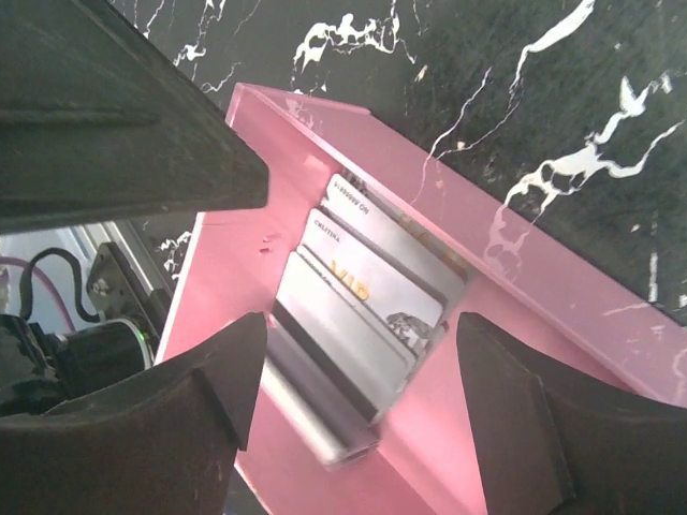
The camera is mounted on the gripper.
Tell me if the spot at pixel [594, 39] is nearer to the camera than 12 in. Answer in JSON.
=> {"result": true}
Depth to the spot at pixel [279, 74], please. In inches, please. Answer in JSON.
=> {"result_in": 10.1}
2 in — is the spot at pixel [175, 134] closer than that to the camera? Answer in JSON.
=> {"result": false}
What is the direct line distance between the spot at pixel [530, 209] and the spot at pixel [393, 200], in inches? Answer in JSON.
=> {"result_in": 2.7}
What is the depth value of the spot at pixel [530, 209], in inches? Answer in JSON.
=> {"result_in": 7.1}
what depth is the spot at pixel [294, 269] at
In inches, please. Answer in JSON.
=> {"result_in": 9.6}
